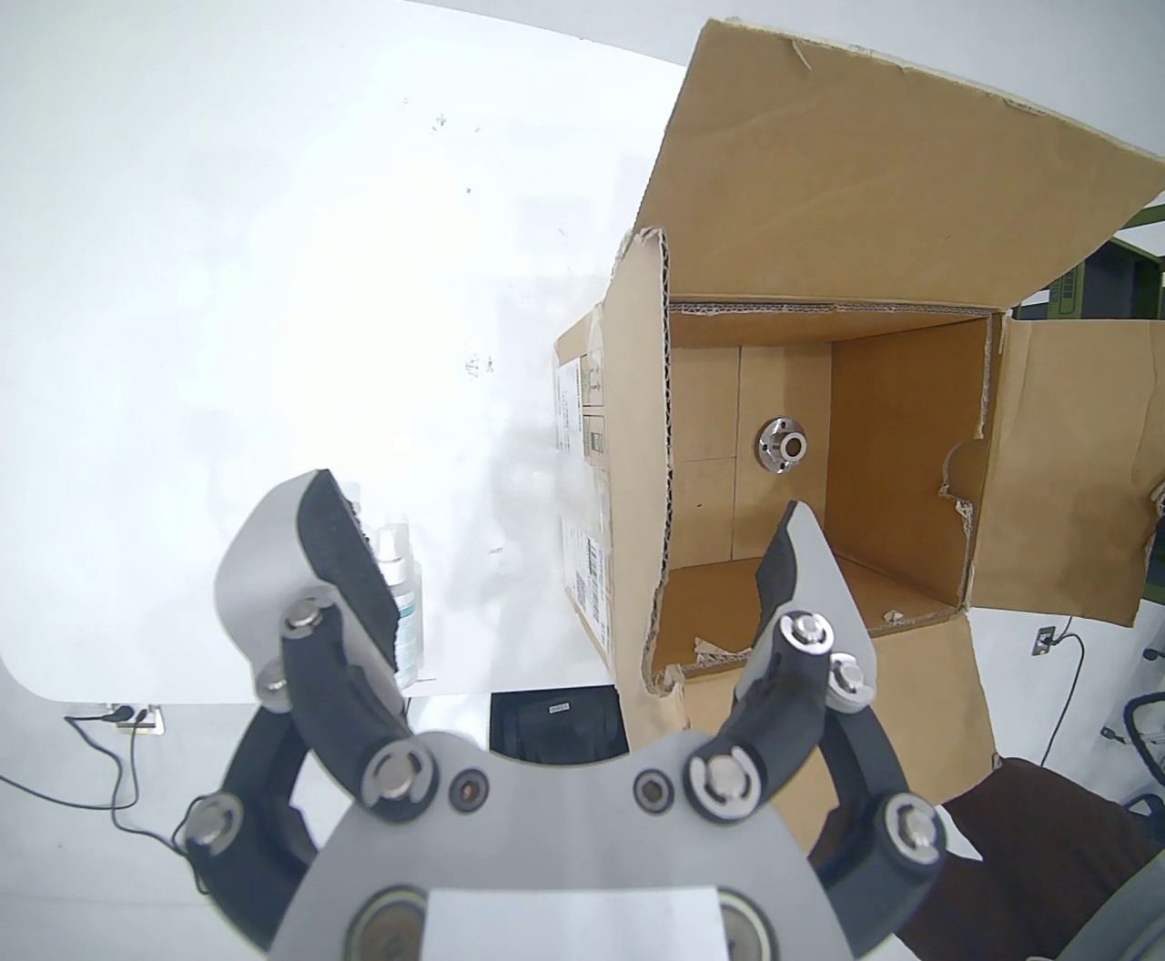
width (the metal flange): 54 mm
